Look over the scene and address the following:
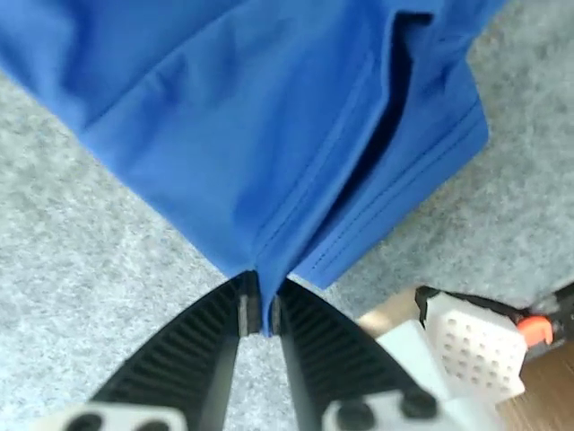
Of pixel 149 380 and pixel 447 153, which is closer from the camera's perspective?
pixel 149 380

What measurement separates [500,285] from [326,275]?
0.312 feet

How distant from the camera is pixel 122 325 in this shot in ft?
0.643

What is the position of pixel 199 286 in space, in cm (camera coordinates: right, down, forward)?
(-3.9, 3.2, 18.6)

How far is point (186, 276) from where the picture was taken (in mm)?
183

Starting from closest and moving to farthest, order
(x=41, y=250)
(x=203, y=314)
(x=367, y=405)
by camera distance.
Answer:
1. (x=367, y=405)
2. (x=203, y=314)
3. (x=41, y=250)

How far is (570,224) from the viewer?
0.196 m

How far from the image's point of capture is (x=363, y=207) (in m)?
0.167

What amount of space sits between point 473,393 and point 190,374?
174mm

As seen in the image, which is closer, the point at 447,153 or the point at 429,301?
the point at 447,153

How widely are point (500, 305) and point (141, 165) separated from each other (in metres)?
0.190

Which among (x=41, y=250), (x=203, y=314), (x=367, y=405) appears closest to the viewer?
(x=367, y=405)

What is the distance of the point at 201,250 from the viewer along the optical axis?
171 mm

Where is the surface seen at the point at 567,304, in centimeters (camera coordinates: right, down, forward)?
(15.0, 4.6, 21.5)

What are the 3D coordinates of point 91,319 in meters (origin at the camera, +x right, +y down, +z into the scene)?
(-0.091, 0.048, 0.192)

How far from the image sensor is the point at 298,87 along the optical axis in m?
0.143

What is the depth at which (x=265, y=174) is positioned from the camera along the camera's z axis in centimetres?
15.4

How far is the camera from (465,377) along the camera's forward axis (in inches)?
8.33

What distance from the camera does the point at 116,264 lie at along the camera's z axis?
0.179 metres

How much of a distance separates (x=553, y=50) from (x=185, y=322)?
174mm

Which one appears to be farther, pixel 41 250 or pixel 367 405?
pixel 41 250

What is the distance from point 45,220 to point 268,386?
0.449ft

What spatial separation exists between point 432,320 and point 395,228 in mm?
53
